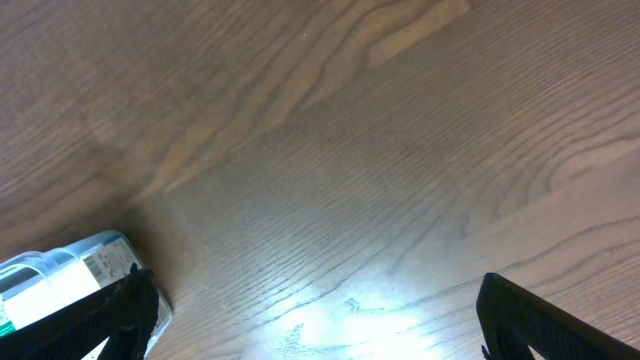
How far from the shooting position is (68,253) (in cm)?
26.8

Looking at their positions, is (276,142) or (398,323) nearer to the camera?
(276,142)

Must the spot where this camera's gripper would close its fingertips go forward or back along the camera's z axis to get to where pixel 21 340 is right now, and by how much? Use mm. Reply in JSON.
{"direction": "back", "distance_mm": 38}

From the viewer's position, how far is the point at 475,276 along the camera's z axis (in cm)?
31.2

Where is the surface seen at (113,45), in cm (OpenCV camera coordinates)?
(-18.5, -12.1, 29.2)

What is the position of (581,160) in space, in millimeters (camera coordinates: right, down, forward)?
(241, -17, 293)

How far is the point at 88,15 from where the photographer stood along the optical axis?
28.9 cm

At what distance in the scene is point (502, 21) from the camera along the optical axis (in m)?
0.279

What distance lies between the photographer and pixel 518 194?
29.9cm

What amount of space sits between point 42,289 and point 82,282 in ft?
0.122

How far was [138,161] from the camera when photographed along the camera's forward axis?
30.7 centimetres

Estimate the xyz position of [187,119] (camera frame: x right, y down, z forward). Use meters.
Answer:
(-0.120, -0.055, 0.300)

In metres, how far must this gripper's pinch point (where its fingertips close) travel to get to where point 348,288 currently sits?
0.236

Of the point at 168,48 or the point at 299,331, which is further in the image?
the point at 299,331

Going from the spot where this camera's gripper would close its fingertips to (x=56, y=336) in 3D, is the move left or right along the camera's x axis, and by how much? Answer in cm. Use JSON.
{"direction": "left", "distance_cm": 4.8}

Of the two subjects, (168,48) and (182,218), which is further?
(182,218)

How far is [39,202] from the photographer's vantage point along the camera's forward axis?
1.035 ft

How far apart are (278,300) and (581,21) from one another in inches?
14.65

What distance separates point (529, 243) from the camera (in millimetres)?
306

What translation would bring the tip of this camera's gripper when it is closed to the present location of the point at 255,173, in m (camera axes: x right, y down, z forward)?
(-0.057, -0.040, 0.210)

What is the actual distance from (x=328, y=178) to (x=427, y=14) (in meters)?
0.168

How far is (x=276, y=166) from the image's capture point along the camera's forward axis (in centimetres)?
30.3

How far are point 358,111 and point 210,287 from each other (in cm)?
22.4

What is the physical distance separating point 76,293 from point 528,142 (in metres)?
0.409

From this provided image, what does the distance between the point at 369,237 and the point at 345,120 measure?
11.2 cm
